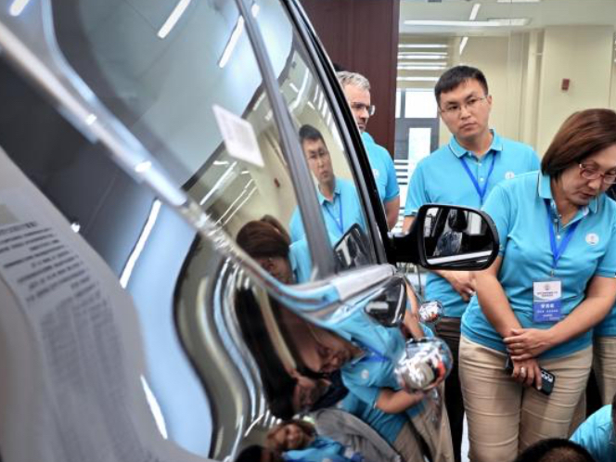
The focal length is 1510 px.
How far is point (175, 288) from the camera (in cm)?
198.4
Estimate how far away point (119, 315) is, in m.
1.949
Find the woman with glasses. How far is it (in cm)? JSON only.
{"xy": [538, 314], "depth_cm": 431.0}
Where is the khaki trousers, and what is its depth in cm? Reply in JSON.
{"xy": [512, 422], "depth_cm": 439.1}
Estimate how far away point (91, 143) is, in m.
1.970
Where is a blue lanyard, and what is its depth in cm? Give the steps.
Location: (551, 236)
Endpoints: (550, 200), (553, 275)
Span in the image = √((553 - 550)² + (275 - 200)²) = 75 px
Actual span ≈ 21.0 cm
Depth = focal length · actual span / span in the image = 1510 · 21.0 / 75 = 422.8 cm
